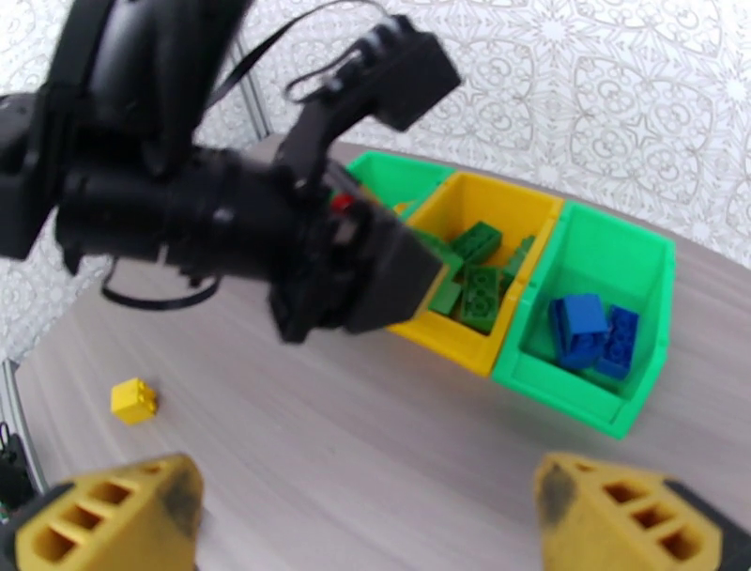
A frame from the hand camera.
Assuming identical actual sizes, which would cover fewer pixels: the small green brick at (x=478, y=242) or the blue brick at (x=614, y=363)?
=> the small green brick
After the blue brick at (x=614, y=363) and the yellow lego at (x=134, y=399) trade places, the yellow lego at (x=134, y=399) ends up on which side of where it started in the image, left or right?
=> right
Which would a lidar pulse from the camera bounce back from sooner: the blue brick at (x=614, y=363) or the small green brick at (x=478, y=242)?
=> the blue brick
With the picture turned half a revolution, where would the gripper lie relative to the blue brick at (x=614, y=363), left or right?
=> right
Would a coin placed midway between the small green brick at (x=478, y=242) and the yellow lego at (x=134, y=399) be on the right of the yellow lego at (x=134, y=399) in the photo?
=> yes
